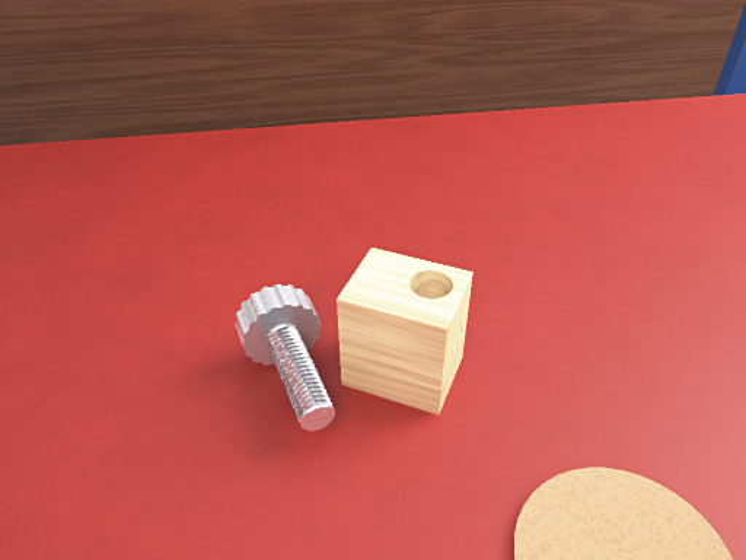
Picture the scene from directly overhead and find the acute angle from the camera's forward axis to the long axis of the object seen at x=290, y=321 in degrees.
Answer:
~22 degrees
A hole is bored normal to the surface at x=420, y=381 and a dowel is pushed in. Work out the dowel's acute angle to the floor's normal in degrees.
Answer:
~90 degrees
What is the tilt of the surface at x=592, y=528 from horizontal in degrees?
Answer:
~0 degrees
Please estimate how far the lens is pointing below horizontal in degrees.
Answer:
~40 degrees
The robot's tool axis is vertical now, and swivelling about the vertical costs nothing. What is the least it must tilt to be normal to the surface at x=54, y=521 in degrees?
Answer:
~0 degrees
